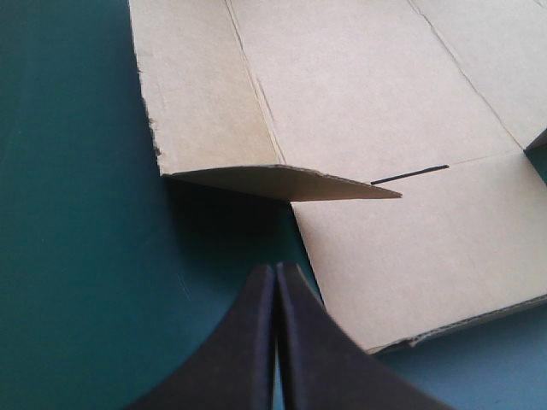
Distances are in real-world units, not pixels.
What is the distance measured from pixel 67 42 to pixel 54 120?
9.2 centimetres

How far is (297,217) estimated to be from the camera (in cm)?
28.5

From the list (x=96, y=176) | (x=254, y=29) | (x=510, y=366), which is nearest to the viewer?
(x=510, y=366)

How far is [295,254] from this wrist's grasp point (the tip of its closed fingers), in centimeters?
15.3

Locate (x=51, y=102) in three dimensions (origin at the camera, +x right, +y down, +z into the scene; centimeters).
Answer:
(-17.5, -6.6, 34.1)

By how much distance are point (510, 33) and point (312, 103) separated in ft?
0.66

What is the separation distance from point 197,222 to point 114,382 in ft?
0.34

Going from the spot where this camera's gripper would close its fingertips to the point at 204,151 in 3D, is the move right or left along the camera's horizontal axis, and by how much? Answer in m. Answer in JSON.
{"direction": "left", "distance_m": 0.042}

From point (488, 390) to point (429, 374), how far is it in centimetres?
3.1

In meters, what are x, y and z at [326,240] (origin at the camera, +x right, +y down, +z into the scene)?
(0.037, 0.037, 0.276)

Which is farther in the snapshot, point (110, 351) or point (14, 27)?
point (14, 27)

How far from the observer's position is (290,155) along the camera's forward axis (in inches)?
12.34

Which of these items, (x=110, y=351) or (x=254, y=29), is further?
(x=254, y=29)

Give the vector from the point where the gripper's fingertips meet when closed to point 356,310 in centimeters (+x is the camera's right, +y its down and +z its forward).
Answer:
(5.0, 4.4, 13.2)

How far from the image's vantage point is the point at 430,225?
0.28 meters

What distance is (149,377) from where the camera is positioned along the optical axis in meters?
0.23

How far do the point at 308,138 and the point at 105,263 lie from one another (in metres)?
0.17

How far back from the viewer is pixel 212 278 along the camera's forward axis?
0.863 feet

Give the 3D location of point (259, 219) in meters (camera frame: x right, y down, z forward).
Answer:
(-0.007, 0.024, 0.285)

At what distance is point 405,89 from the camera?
35.0cm

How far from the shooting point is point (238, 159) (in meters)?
0.28

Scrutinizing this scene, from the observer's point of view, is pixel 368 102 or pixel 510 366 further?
pixel 368 102

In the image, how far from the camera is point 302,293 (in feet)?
0.32

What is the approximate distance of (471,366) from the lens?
0.24 m

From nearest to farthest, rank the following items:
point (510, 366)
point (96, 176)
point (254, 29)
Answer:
1. point (510, 366)
2. point (96, 176)
3. point (254, 29)

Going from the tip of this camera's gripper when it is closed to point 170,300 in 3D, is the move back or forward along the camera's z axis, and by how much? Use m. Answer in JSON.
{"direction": "forward", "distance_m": 0.136}

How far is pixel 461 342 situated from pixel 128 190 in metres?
0.23
